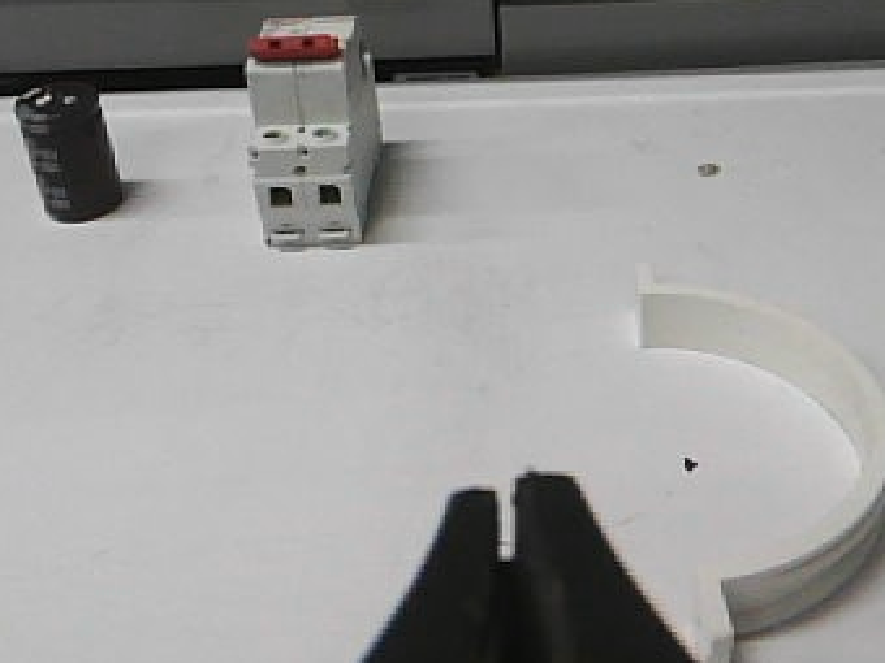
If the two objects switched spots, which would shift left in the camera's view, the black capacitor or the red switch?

the red switch

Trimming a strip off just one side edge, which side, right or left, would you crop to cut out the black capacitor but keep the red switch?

left

